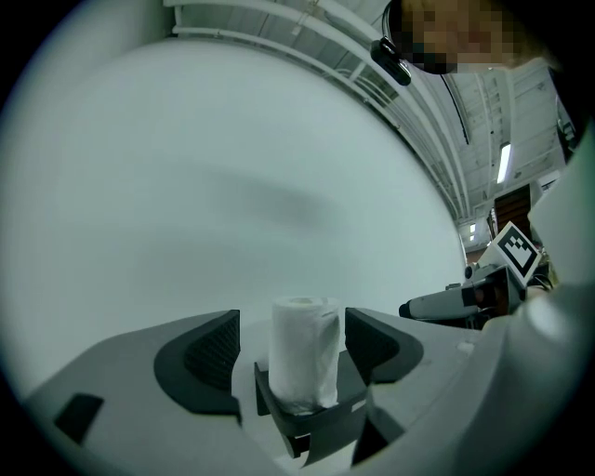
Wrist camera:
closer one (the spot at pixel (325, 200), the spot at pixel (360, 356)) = the spot at pixel (360, 356)
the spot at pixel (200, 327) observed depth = 6.2 centimetres
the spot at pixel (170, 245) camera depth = 14.3 centimetres
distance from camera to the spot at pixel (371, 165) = 47.3 centimetres
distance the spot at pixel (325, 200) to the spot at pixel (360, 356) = 27.0 centimetres
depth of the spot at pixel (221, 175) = 19.8 centimetres
